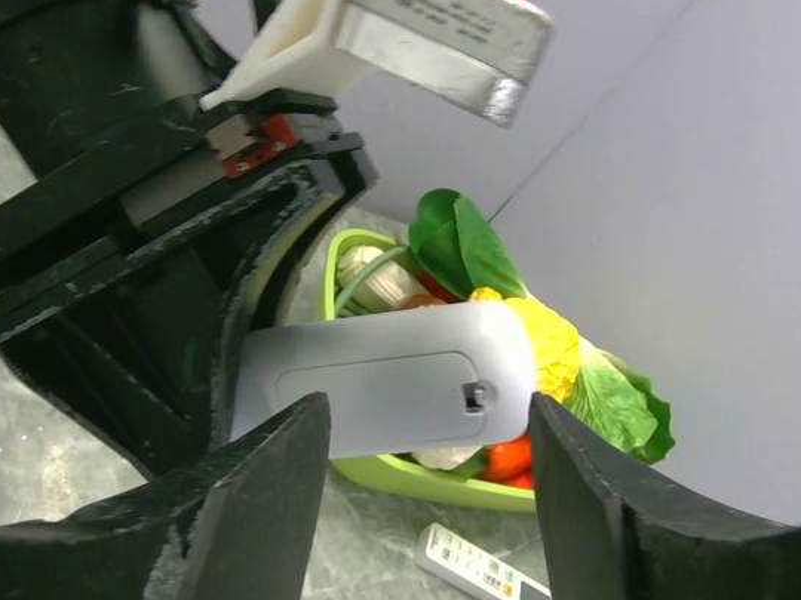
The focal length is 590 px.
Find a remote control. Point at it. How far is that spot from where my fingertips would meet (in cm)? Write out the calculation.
Where the fingertips would meet: at (426, 410), depth ≈ 14.9 cm
Remote control: at (484, 577), depth ≈ 51.5 cm
Forward = object depth − fingertip depth = 51.5 − 14.9 = 36.6 cm
Right of the fingertips ≈ 3.8 cm
Down from the fingertips ≈ 19.4 cm
Straight-line distance = √(forward² + right² + down²) = √(36.6² + 3.8² + 19.4²) = 41.6 cm
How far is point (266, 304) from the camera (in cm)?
18.6
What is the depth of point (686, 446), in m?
0.670
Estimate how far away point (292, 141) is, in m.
0.133
